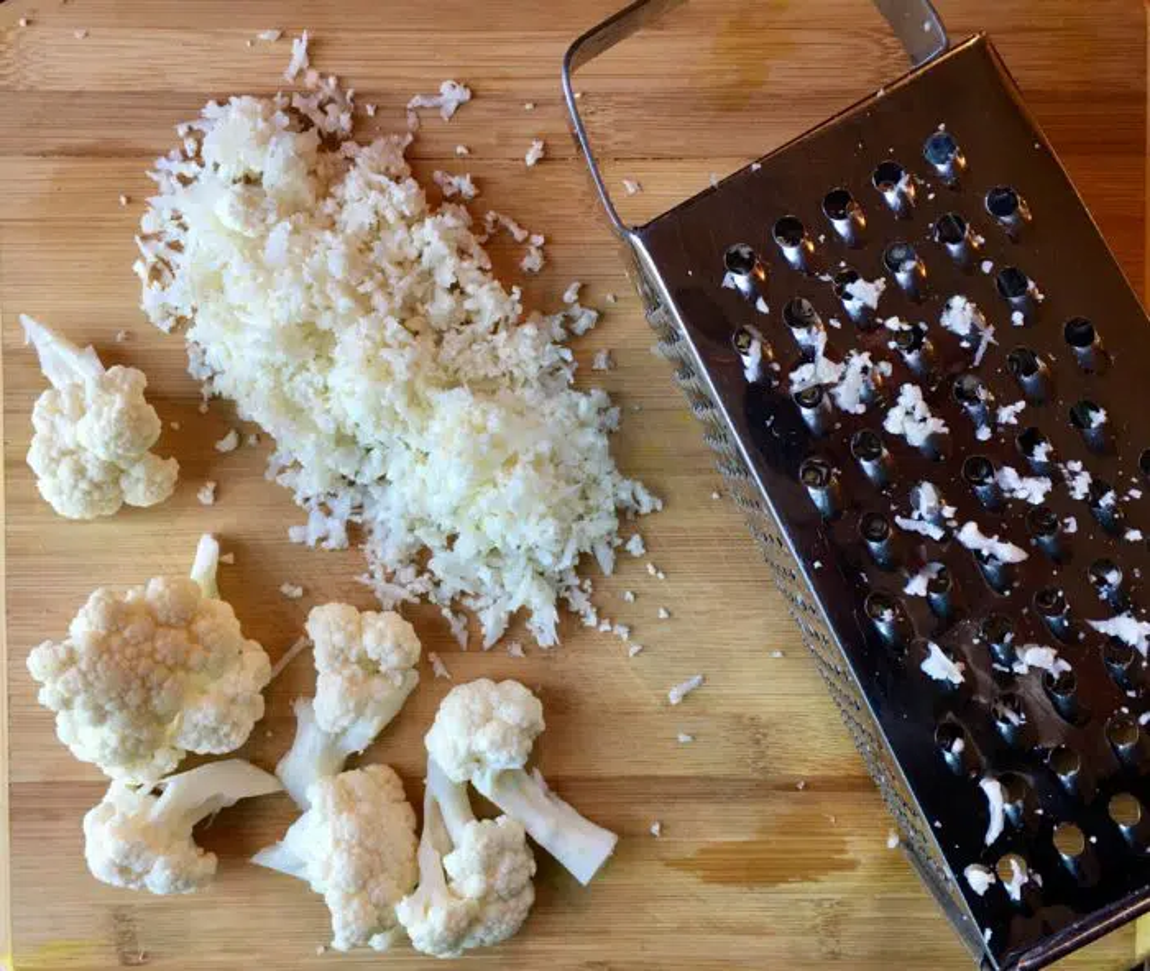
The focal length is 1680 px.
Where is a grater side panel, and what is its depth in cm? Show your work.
Location: (812, 623)
Edge pixels: (639, 248), (975, 953)
Apparent size = sqrt((975 - 639)^2 + (953 - 248)^2) = 781 px
Real size ≈ 19.2 cm
Depth = focal length * real size / apparent size = 1680 * 19.2 / 781 = 41.3 cm
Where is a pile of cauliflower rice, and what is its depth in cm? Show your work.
Location: (383, 363)
Edge pixels: (186, 127), (590, 620)
Apparent size = sqrt((590 - 186)^2 + (620 - 127)^2) = 637 px
Real size ≈ 16.7 cm
Depth = focal length * real size / apparent size = 1680 * 16.7 / 637 = 44.0 cm
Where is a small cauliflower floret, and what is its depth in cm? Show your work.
Location: (153, 674)
Edge pixels: (58, 717), (242, 635)
Apparent size = sqrt((242 - 58)^2 + (717 - 635)^2) = 201 px
Real size ≈ 5.2 cm
Depth = focal length * real size / apparent size = 1680 * 5.2 / 201 = 43.5 cm
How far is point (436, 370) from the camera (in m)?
0.438
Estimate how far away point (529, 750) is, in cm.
44.3
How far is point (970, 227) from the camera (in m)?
0.383
